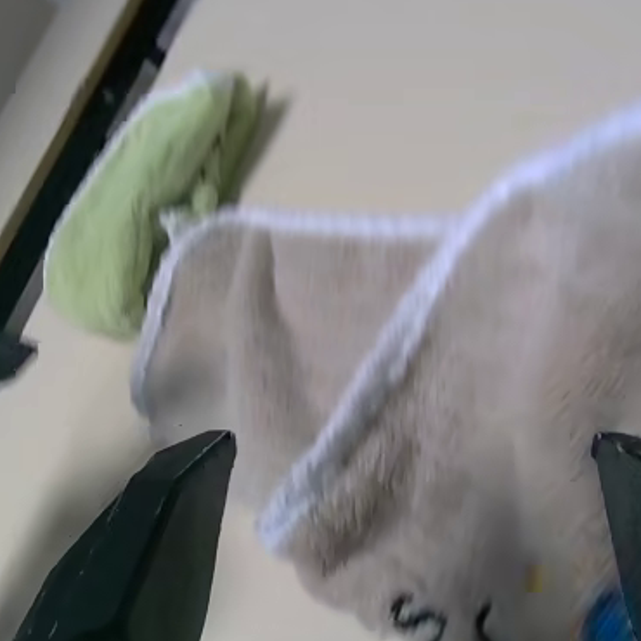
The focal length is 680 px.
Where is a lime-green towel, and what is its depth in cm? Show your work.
Pixel: (172, 160)
Endpoints: (68, 319), (232, 73)
Size in pixels = sqrt((232 - 68)**2 + (319 - 73)**2) = 296 px
Real size ~ 17.3 cm
Distance from the camera = focal length * real size / size in pixels = 680 * 17.3 / 296 = 39.7 cm
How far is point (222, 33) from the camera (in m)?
0.566
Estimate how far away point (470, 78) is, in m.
0.267
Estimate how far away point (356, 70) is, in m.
0.348
